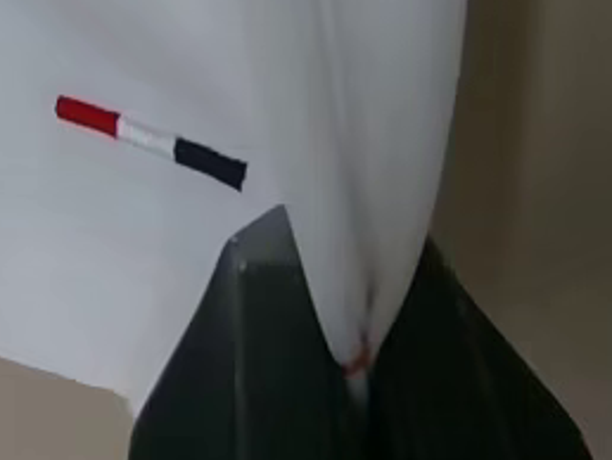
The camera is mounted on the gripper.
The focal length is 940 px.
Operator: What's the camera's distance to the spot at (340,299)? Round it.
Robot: 3 inches
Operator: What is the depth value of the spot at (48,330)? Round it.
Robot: 6 inches
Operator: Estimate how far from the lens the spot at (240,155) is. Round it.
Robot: 5 inches
